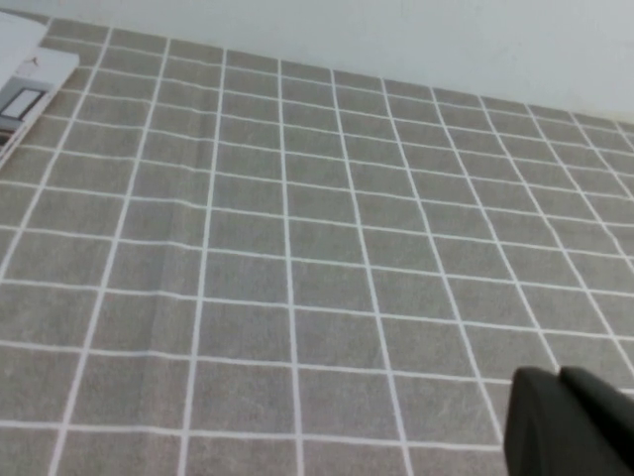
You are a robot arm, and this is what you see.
- the point at (147, 425) depth (from camera) (cm): 25.5
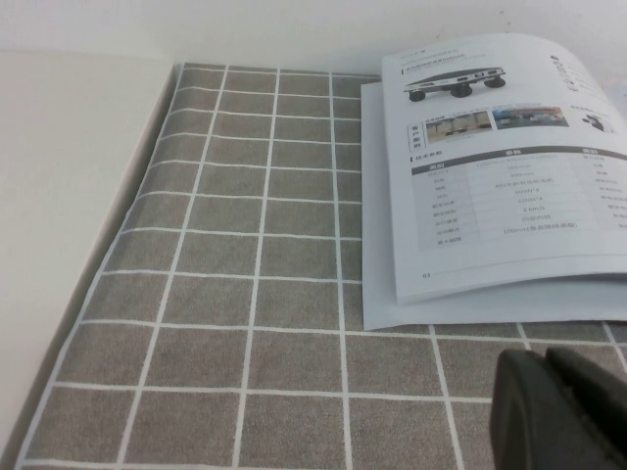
- the point at (108, 96) depth (from camera) (cm): 50.9
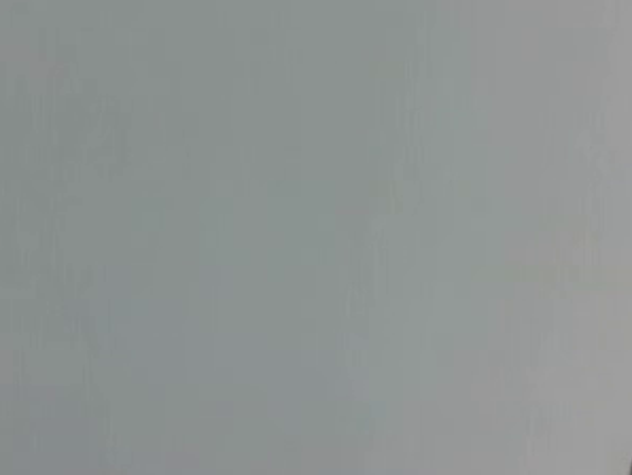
- the point at (567, 367) depth (from camera) (cm): 44.5
